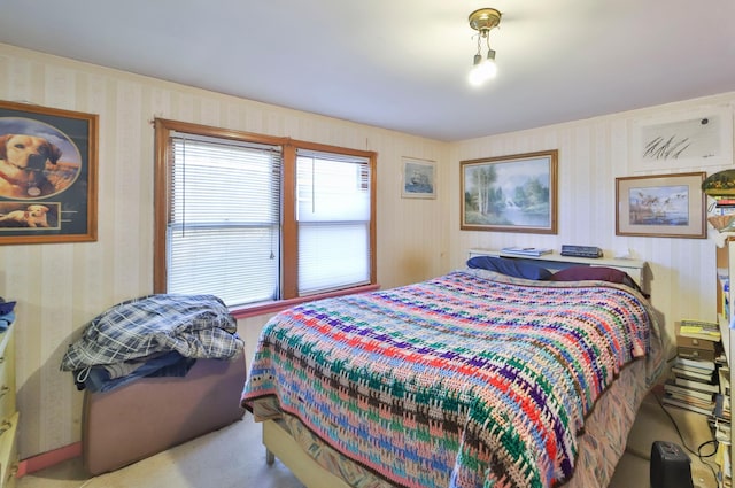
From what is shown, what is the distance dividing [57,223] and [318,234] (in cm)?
185

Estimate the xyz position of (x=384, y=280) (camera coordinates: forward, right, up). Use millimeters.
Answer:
(3891, 179, -396)

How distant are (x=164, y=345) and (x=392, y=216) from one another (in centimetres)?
251

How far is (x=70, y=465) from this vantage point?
2094mm

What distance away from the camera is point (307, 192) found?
10.6 feet

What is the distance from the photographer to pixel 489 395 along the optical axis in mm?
1165

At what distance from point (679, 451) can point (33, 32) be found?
12.6ft

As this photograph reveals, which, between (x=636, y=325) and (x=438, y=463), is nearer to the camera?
(x=438, y=463)

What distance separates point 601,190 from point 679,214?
595mm

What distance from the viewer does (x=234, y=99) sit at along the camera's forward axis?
9.13ft

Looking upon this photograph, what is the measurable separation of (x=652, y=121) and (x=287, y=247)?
126 inches

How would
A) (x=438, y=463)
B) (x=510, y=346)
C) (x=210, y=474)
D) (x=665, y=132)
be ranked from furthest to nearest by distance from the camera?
(x=665, y=132)
(x=210, y=474)
(x=510, y=346)
(x=438, y=463)

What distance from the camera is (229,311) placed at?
256 cm

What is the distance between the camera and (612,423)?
175 cm

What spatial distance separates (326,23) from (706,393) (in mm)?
3433

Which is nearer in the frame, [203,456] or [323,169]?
[203,456]

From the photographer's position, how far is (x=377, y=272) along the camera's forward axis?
380 centimetres

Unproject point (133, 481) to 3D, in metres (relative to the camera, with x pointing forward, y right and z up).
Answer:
(1.94, -1.26, -1.28)

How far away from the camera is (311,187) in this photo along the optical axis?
10.8 feet

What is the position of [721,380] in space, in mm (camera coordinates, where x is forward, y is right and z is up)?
(2238, 2194, -846)

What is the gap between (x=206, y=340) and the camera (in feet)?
7.16

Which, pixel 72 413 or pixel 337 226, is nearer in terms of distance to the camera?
pixel 72 413

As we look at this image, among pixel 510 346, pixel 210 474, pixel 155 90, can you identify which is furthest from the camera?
pixel 155 90
